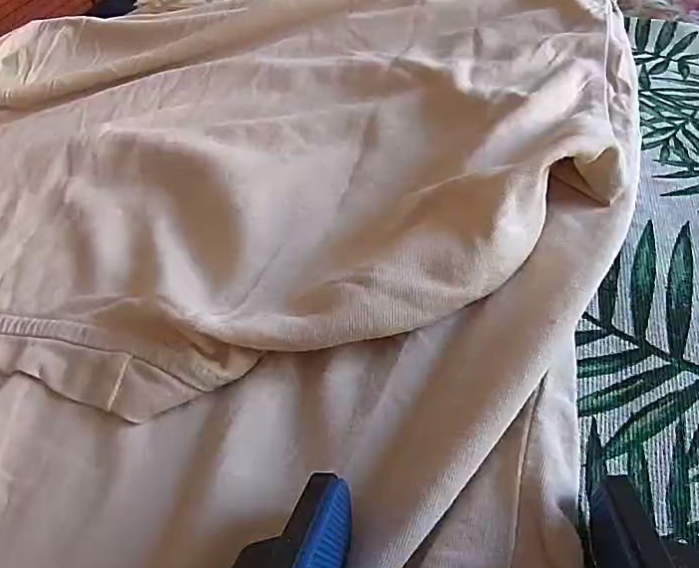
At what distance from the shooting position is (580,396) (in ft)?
0.48

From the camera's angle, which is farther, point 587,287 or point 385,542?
point 587,287

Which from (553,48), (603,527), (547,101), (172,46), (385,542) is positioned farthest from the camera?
(172,46)

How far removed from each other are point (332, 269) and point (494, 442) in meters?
0.07

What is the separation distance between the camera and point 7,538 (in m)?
0.14

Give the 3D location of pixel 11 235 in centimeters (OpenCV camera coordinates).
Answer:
(-14.6, -2.3, 24.0)

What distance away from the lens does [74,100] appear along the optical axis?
1.067 ft

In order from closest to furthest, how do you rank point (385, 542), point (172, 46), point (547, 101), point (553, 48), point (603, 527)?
point (603, 527) → point (385, 542) → point (547, 101) → point (553, 48) → point (172, 46)

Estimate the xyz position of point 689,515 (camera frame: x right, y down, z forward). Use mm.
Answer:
(73, 50, 115)

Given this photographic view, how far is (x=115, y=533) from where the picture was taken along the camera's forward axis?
0.14 metres

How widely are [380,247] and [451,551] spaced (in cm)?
9.0

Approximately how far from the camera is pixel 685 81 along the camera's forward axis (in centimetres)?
26.0

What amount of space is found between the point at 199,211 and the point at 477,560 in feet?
0.50

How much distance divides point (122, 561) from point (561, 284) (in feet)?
0.43

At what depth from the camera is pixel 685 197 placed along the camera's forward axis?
0.20m

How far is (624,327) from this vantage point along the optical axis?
0.16 m

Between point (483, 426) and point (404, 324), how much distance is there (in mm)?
38

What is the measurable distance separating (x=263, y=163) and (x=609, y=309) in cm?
13.3

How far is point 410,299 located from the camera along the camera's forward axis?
16.0 cm

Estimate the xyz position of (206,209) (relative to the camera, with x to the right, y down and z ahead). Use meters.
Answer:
(-0.050, -0.026, 0.215)

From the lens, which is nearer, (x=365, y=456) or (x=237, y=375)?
(x=365, y=456)

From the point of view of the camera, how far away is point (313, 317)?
0.16 metres

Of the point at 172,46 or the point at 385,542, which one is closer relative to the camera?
the point at 385,542
